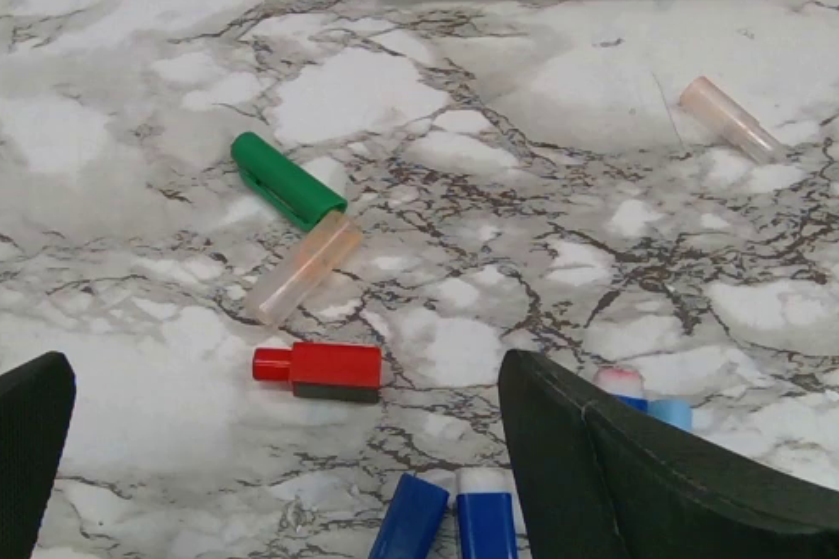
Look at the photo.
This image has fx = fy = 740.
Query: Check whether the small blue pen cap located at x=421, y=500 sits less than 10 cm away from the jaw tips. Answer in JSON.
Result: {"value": true}
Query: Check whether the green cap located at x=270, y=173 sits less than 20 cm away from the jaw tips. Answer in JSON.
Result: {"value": true}
